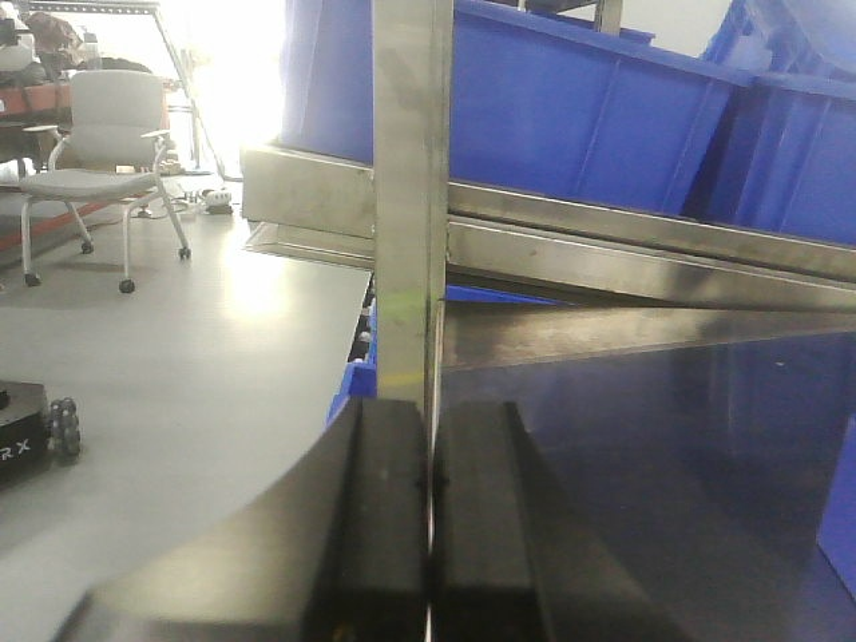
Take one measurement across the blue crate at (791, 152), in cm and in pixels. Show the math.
True size ≈ 14.8 cm
Endpoints: (778, 230), (804, 76)
Size in the image = √((804 − 778)² + (230 − 76)²) = 156 px
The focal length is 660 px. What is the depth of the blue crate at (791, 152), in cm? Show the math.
Distance = focal length × true size / size in the image = 660 × 14.8 / 156 = 62.6 cm
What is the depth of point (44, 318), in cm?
250.2
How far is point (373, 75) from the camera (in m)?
0.535
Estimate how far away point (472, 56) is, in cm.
64.3
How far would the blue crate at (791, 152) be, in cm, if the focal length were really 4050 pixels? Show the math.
Distance = focal length × true size / size in the image = 4050 × 14.8 / 156 = 384.2 cm
